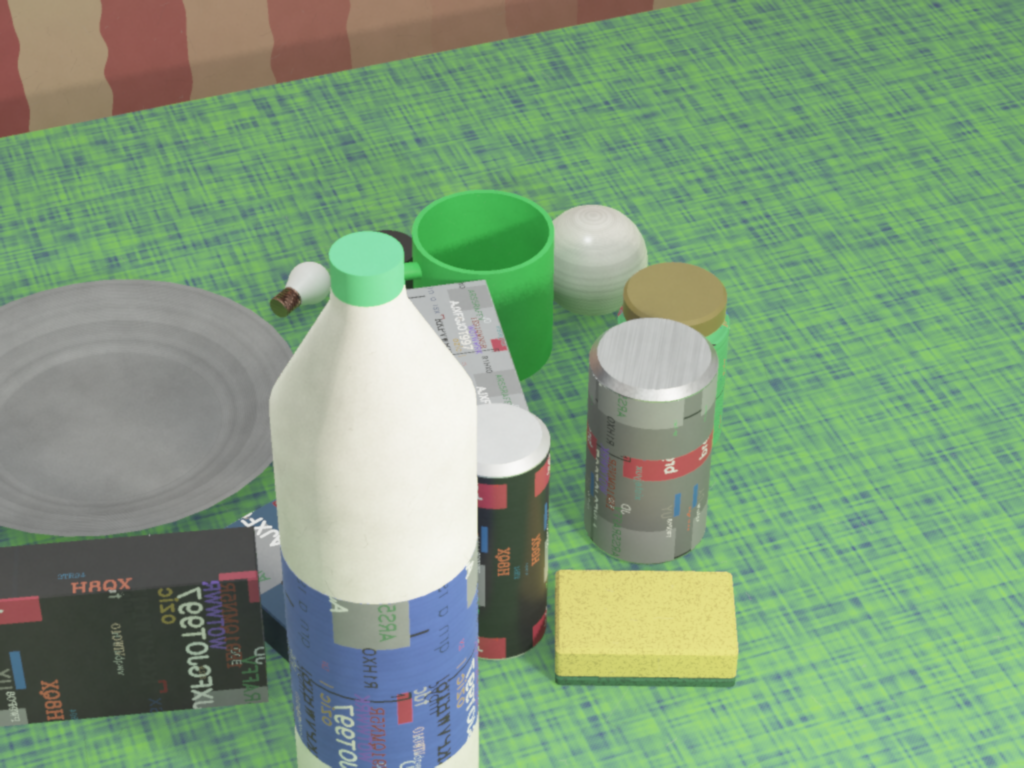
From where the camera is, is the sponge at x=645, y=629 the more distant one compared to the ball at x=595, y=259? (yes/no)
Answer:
No
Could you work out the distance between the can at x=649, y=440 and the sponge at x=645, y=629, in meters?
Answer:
They're about 0.10 meters apart.
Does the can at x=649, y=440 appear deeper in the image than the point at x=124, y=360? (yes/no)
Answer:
No
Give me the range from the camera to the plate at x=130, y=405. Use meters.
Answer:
The camera is 1.36 meters from the plate at x=130, y=405.
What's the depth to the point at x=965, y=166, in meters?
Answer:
Its depth is about 1.55 meters.
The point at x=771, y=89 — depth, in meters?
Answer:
That's 1.62 meters.
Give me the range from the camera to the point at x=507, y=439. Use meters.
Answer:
1.14 meters from the camera.
